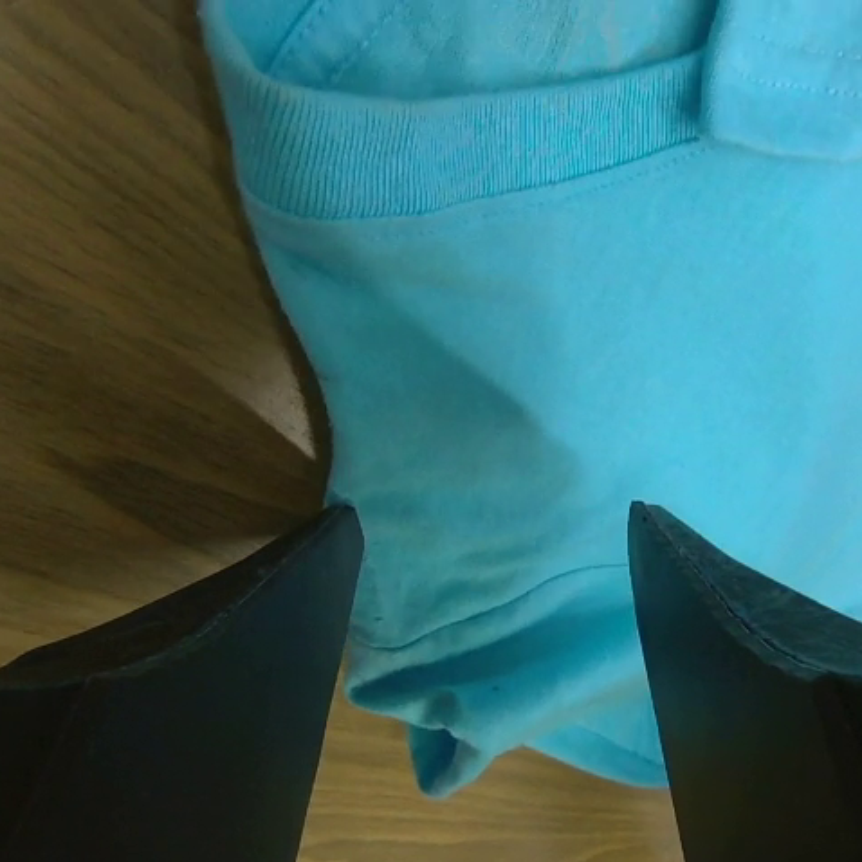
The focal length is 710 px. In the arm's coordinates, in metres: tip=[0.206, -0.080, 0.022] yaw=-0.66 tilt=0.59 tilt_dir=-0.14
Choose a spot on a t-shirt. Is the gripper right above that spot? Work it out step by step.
T-shirt: at (740, 265)
Spot straight below the gripper: (466, 489)
Gap right in the picture ≈ 0.076 m
Gap up in the picture ≈ 0.036 m
Picture right, in the arm's axes = (cos(yaw), sin(yaw)) = (cos(-0.66), sin(-0.66)) = (0.790, -0.613)
Picture up, in the arm's axes = (-sin(yaw), cos(yaw)) = (0.613, 0.790)
Move = gap right · picture right + gap up · picture up = 0.076 · (0.790, -0.613) + 0.036 · (0.613, 0.790) = (0.082, -0.018) m
New position = tip + move = (0.206, -0.080) + (0.082, -0.018) = (0.288, -0.098) m
Length of the move = √(0.082² + (-0.018)²) = 0.084 m
Lined up (within 0.02 m)? 0.084 ≥ 0.02, so no
